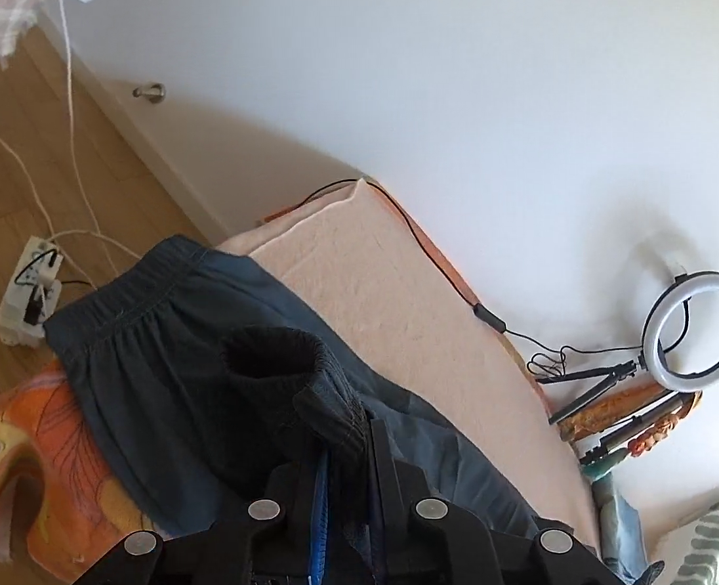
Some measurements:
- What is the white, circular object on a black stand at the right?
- A ring light
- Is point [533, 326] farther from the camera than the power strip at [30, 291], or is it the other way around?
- My answer is point [533, 326].
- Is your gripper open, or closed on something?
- Closed on dark fabric
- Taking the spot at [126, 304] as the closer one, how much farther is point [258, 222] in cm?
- It's 59.2 cm farther away.
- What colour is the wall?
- White
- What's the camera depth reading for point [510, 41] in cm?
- About 53.4 cm from the camera.
